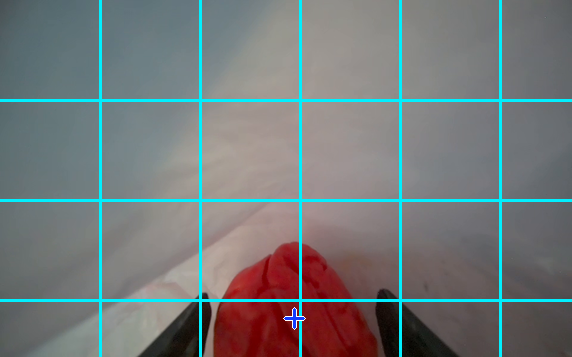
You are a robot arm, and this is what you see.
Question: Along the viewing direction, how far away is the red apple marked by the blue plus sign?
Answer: Approximately 0.077 metres

